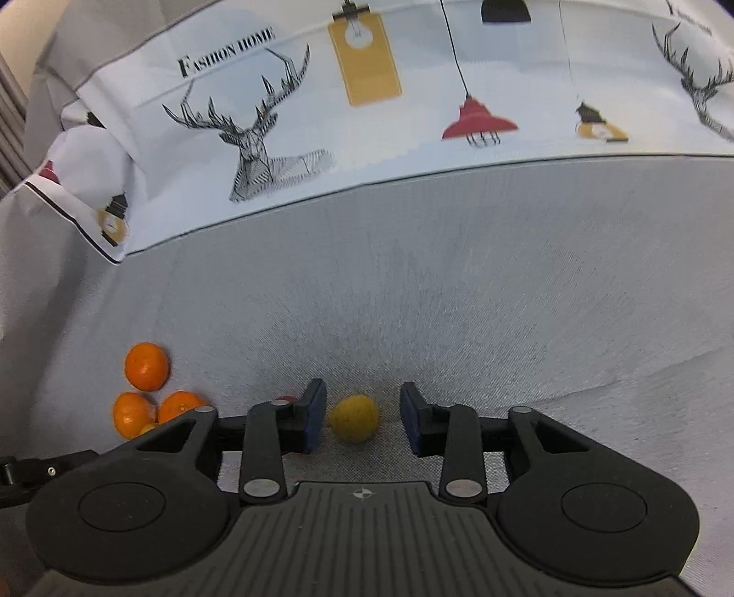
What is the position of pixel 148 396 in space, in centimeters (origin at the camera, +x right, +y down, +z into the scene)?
(-17.4, 7.2, 23.2)

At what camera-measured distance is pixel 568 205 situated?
225mm

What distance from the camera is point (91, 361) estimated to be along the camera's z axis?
27.4 centimetres

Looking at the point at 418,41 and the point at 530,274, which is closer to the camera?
the point at 530,274

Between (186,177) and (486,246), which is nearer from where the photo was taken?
(486,246)

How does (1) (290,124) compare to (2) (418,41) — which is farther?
(1) (290,124)

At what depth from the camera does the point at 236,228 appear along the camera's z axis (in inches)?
12.41

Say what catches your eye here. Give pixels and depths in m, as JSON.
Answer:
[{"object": "speckled yellow fruit", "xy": [354, 418], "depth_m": 0.173}, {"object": "white pillow", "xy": [413, 115], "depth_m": 0.322}, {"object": "cloth", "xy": [459, 299], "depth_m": 0.210}]

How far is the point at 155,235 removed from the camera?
1.181 ft

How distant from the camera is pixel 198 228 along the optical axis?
0.337 meters

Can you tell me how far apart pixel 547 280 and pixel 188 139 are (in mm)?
430

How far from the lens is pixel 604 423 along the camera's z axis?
5.58 inches

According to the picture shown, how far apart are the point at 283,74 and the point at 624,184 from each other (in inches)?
14.82

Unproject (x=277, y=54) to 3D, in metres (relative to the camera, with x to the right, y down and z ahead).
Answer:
(-0.101, -0.295, 0.310)

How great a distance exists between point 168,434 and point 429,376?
14.4 cm

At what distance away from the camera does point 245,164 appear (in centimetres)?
37.0

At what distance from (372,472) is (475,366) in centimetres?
8.1

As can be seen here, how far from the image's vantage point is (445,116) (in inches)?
12.34
